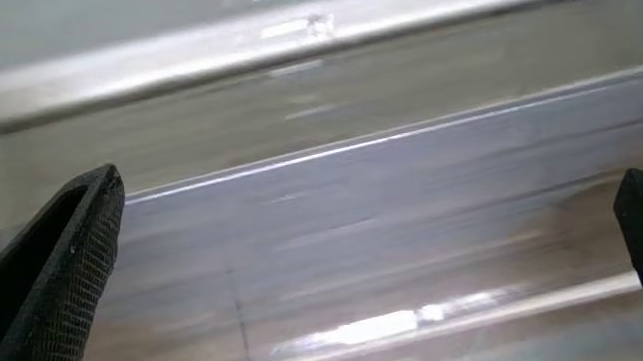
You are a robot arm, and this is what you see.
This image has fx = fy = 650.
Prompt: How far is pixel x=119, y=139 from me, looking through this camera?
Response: 408 millimeters

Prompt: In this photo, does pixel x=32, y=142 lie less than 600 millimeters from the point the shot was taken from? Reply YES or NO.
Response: YES

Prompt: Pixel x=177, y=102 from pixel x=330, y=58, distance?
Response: 101 millimeters

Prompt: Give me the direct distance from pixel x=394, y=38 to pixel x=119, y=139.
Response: 182 millimeters

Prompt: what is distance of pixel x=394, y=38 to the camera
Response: 398 millimeters

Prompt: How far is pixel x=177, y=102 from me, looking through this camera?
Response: 415 millimeters

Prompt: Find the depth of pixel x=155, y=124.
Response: 411 millimeters

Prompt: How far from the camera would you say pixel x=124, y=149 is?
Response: 403 millimeters

